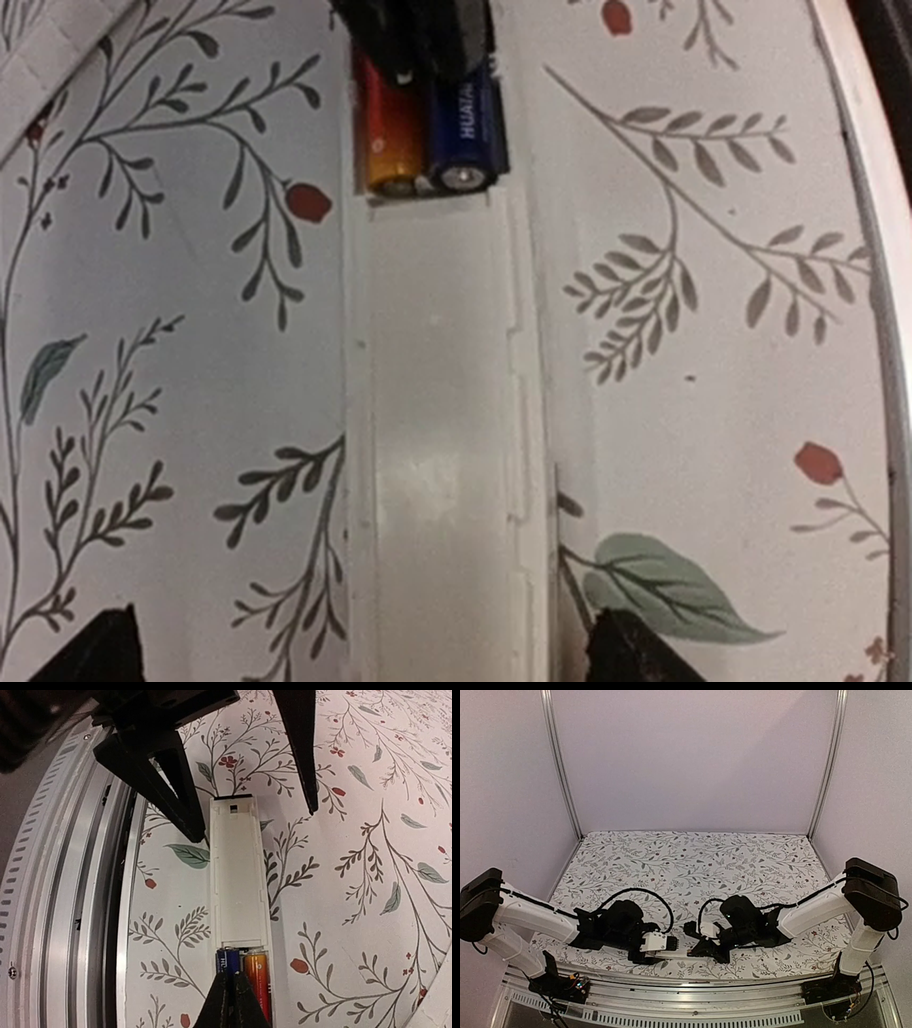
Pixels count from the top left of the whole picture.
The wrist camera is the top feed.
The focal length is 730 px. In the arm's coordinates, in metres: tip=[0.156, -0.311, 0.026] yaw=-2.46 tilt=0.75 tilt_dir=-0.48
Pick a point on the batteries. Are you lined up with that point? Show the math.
Batteries: pixel (430, 135)
Going straight down, the gripper lands at: (366, 650)
Error right in the picture ≈ 0.011 m
Error up in the picture ≈ 0.074 m
Picture right, in the arm's axes = (cos(yaw), sin(yaw)) = (cos(-2.46), sin(-2.46)) = (-0.777, -0.630)
Picture up, in the arm's axes = (-sin(yaw), cos(yaw)) = (0.630, -0.777)
Move = error right · picture right + error up · picture up = 0.011 · (-0.777, -0.630) + 0.074 · (0.630, -0.777) = (0.038, -0.064) m
Target = tip + move = (0.156, -0.311) + (0.038, -0.064) = (0.194, -0.375) m
Distance to move = √(0.038² + (-0.064)²) = 0.074 m
Lined up (within 0.02 m)? 0.074 ≥ 0.02, so no
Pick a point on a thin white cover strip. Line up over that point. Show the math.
Thin white cover strip: pixel (9, 122)
Going straight down, the gripper lands at: (366, 650)
Error right in the picture ≈ -0.112 m
Error up in the picture ≈ 0.113 m
Picture right, in the arm's axes = (cos(yaw), sin(yaw)) = (cos(-2.46), sin(-2.46)) = (-0.777, -0.630)
Picture up, in the arm's axes = (-sin(yaw), cos(yaw)) = (0.630, -0.777)
Move = error right · picture right + error up · picture up = -0.112 · (-0.777, -0.630) + 0.113 · (0.630, -0.777) = (0.158, -0.017) m
Target = tip + move = (0.156, -0.311) + (0.158, -0.017) = (0.314, -0.328) m
Distance to move = √(0.158² + (-0.017)²) = 0.159 m
Lined up before the move (within 0.02 m)? 0.159 ≥ 0.02, so no
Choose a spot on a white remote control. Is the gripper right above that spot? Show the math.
White remote control: pixel (445, 483)
Going straight down, the gripper lands at: (366, 650)
Error right in the picture ≈ 0.012 m
Error up in the picture ≈ 0.024 m
Picture right, in the arm's axes = (cos(yaw), sin(yaw)) = (cos(-2.46), sin(-2.46)) = (-0.777, -0.630)
Picture up, in the arm's axes = (-sin(yaw), cos(yaw)) = (0.630, -0.777)
Move = error right · picture right + error up · picture up = 0.012 · (-0.777, -0.630) + 0.024 · (0.630, -0.777) = (0.006, -0.026) m
Target = tip + move = (0.156, -0.311) + (0.006, -0.026) = (0.162, -0.337) m
Distance to move = √(0.006² + (-0.026)²) = 0.027 m
Lined up (within 0.02 m)? 0.027 ≥ 0.02, so no
